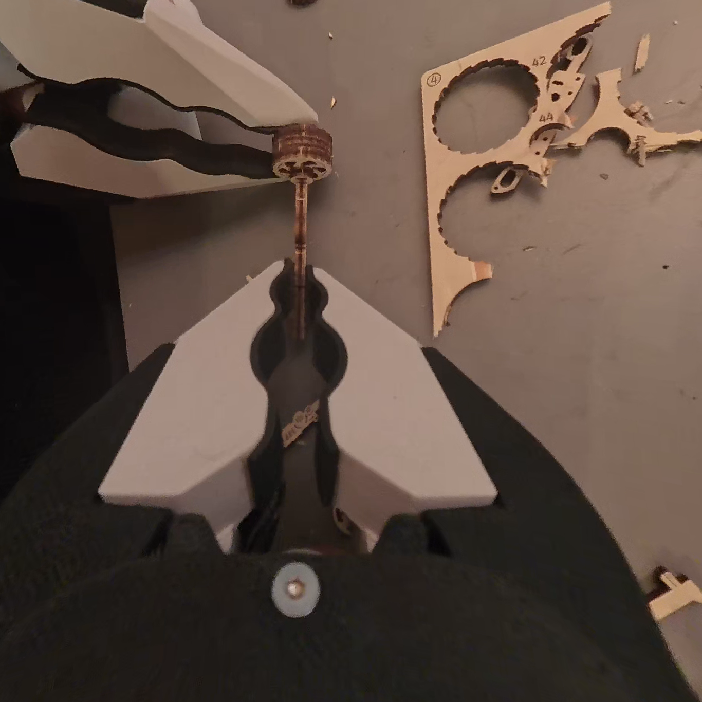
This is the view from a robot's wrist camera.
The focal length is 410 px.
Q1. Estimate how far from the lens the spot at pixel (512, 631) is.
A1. around 0.053 m

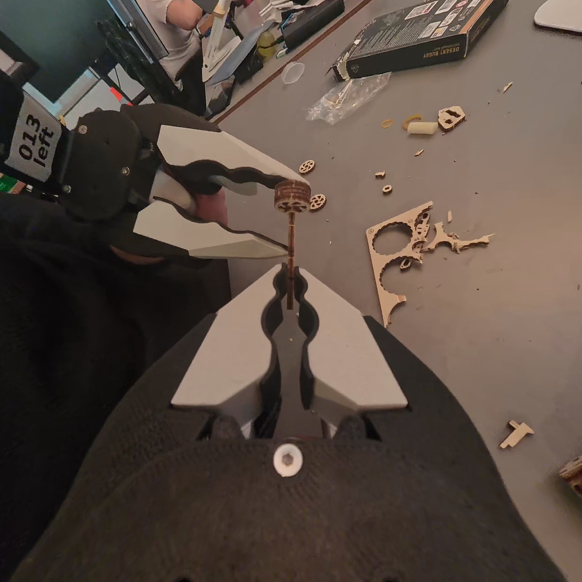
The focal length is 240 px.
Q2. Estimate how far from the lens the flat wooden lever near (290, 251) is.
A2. around 0.146 m

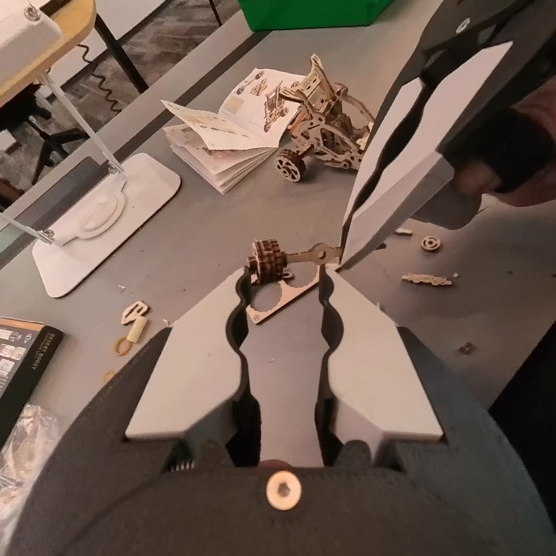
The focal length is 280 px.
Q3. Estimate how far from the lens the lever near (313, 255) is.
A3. around 0.145 m

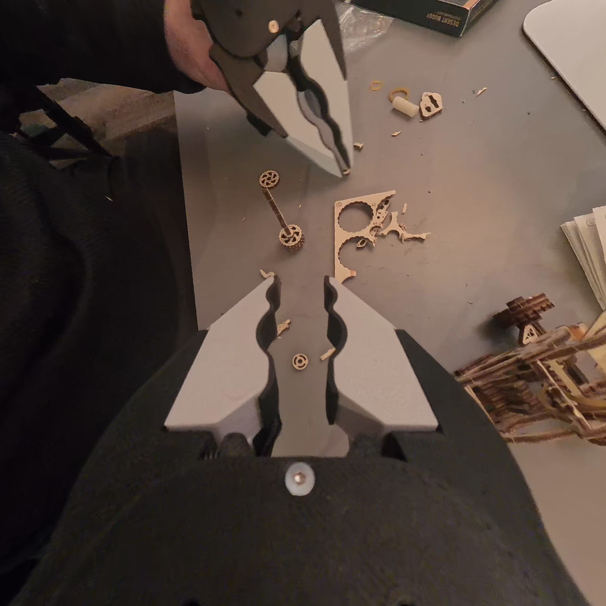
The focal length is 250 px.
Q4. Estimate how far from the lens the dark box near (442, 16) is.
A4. around 0.271 m

